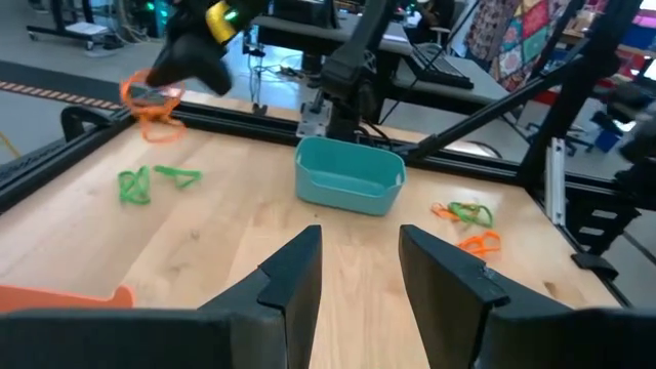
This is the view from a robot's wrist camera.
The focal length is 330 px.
**Question:** The gripper should back off from the orange basket @ <18, 298>; which way should it move sideways?
**Answer:** right

**Question:** As seen in this image, should the gripper go up or down to move toward the orange basket @ <18, 298>?
**Answer:** down

**Question:** Horizontal direction for moving the orange basket @ <18, 298> to the teal basket @ <350, 173>? (left/right)
**Answer:** right

